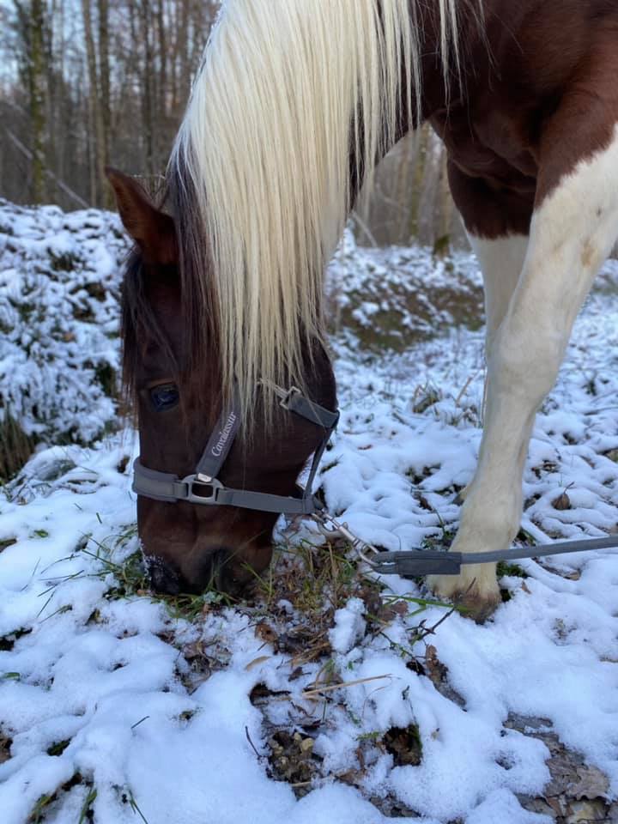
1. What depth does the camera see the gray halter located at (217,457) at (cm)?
85.0
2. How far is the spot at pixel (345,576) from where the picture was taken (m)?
0.940
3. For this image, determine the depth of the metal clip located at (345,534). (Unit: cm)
89.1
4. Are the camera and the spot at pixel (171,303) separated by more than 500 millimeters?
Yes.
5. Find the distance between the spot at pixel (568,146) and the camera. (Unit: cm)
84.7
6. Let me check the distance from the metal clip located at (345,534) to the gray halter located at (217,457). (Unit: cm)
18.0
